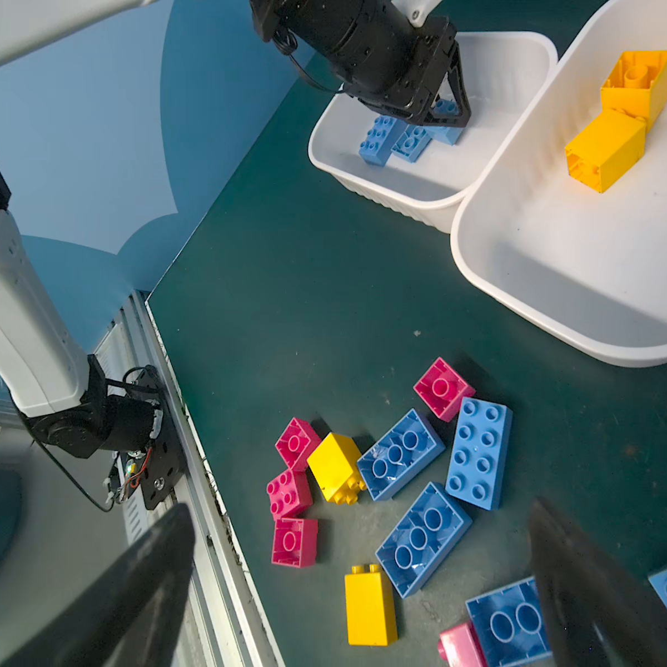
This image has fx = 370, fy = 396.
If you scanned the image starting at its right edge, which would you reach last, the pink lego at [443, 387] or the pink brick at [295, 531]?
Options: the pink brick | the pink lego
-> the pink brick
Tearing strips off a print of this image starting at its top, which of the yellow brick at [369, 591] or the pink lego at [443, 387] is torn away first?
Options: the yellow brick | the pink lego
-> the pink lego
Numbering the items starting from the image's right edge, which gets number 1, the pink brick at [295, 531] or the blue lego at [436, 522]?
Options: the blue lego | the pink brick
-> the blue lego
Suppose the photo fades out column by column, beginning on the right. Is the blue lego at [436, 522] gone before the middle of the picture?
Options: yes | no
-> yes
